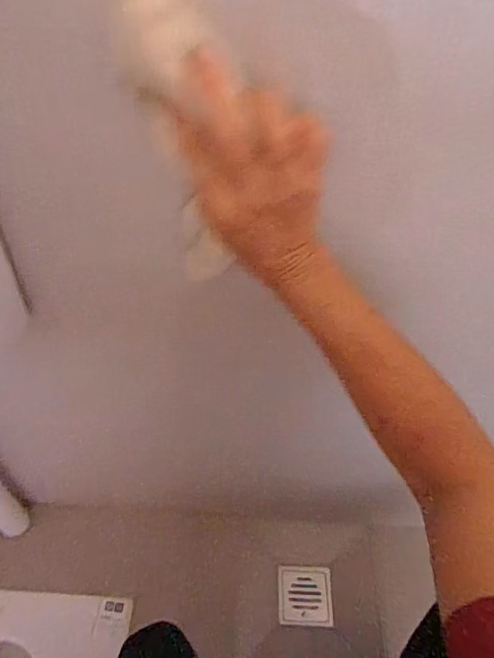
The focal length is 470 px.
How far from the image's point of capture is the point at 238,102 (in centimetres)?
27.0

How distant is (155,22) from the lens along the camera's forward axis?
0.246 meters

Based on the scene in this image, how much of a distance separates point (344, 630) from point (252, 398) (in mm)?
434

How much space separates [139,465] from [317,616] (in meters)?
0.415

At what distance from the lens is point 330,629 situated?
0.820 meters

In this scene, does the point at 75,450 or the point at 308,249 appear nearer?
the point at 308,249

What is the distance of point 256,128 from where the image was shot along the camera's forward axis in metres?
0.273

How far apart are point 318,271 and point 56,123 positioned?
0.561 m

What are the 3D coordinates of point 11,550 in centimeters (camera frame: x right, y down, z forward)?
(-41.5, 39.0, 82.6)

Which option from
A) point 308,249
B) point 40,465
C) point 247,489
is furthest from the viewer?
point 247,489

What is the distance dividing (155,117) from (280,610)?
84.4 centimetres

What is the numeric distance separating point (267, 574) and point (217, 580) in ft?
0.300

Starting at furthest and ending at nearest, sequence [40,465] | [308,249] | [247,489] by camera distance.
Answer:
1. [247,489]
2. [40,465]
3. [308,249]

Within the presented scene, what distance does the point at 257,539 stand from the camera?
0.883 meters

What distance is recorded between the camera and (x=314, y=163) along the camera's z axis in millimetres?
302

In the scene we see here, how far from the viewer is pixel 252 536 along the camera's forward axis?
0.883 m

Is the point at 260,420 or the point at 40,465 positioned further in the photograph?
the point at 260,420

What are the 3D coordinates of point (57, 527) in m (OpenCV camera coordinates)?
(-0.336, 0.352, 0.833)

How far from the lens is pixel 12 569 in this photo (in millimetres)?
818

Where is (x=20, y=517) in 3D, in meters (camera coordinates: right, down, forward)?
(-0.397, 0.331, 0.824)

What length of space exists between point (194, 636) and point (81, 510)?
291 mm

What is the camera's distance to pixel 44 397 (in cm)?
82.1

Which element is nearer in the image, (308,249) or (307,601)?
(308,249)
